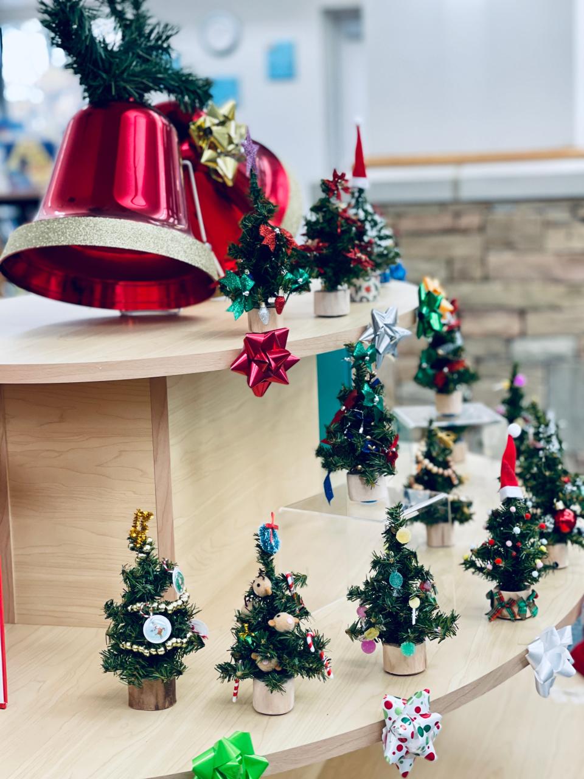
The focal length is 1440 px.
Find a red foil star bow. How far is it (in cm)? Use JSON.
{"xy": [264, 360], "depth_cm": 146.2}
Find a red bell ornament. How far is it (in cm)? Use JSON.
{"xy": [234, 195], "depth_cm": 178.1}
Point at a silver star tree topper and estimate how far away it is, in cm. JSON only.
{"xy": [384, 333], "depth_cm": 157.9}
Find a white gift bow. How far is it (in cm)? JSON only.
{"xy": [550, 657], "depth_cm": 149.6}
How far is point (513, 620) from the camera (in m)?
1.576
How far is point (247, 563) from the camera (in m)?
1.728
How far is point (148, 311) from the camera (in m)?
1.729
